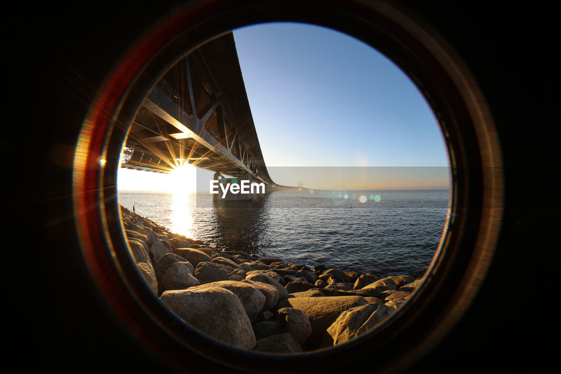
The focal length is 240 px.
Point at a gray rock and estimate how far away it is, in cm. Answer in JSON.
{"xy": [214, 314], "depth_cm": 250.4}
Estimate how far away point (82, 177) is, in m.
1.925
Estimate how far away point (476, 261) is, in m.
1.903
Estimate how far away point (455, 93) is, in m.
1.953
